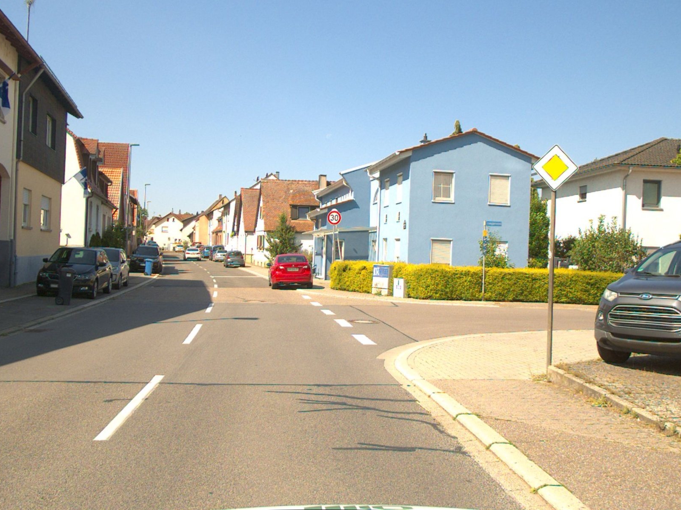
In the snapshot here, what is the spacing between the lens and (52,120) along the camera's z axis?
29307mm

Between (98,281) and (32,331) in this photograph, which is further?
(98,281)

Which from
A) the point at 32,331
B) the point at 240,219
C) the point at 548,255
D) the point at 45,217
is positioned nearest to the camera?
the point at 32,331

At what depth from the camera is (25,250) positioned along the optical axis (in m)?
24.5

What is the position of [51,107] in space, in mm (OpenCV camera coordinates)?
(-11920, -5821, 28043)

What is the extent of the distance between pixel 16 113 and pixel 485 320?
53.0 ft

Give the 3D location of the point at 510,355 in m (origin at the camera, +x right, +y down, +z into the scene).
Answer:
(2.72, 1.53, 11.11)

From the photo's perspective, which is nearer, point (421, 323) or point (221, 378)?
point (221, 378)

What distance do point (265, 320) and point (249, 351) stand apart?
5003 mm

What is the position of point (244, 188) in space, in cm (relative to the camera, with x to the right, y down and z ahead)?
(-1091, -713, 7731)

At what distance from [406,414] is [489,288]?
1831 centimetres

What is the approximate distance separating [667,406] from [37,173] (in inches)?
973

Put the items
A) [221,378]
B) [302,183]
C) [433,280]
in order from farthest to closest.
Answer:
[302,183]
[433,280]
[221,378]

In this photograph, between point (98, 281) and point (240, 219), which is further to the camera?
point (240, 219)

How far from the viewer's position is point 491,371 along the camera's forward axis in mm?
9215

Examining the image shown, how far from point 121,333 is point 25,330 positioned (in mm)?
2060

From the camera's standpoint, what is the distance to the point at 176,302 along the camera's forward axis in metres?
20.6

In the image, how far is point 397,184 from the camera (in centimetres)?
3157

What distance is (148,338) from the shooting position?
12.1 metres

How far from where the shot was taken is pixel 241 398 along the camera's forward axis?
7.31 m

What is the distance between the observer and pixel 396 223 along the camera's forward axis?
103 ft

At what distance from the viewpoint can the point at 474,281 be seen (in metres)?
24.3

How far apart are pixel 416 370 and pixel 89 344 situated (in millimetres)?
5553
